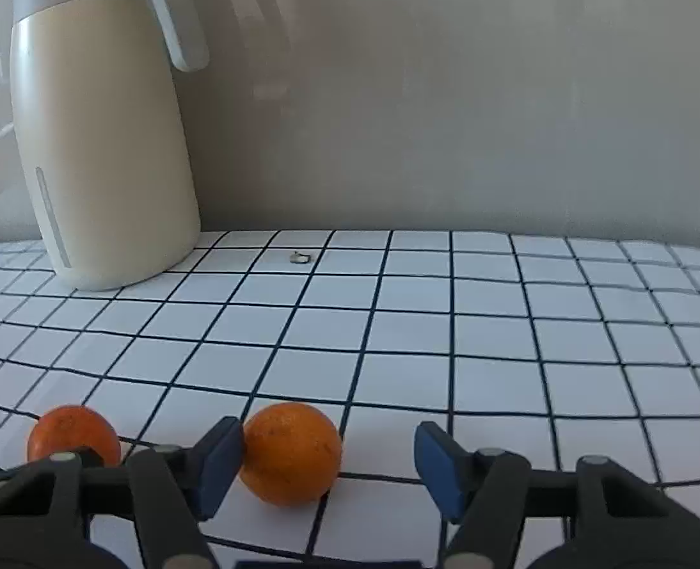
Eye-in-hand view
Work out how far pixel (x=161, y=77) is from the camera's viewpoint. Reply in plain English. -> I'd say 30.1 cm.
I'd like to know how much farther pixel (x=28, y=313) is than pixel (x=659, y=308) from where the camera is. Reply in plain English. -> by 4.7 cm
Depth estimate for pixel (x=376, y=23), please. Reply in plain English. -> Somewhere near 32.0 cm.
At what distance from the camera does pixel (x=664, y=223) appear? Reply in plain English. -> Roughly 34.6 cm.
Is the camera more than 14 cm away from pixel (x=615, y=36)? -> yes
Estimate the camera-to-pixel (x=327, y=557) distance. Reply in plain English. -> About 14.7 cm from the camera.
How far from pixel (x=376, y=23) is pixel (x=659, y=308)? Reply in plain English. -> About 28.1 cm.
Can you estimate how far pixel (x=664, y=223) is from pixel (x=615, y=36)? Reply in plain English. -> The distance is about 16.3 cm.
